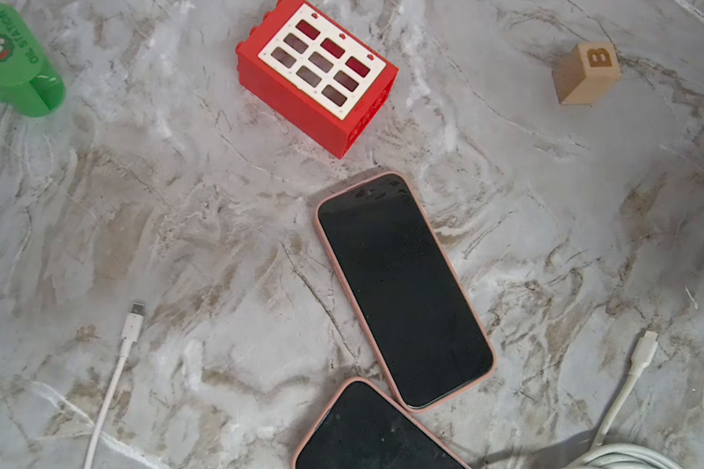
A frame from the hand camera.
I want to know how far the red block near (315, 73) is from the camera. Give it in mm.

about 285 mm

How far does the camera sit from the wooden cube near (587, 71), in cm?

about 31.0 cm

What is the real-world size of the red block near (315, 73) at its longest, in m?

about 0.101 m

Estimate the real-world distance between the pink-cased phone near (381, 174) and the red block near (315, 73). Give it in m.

about 0.079 m

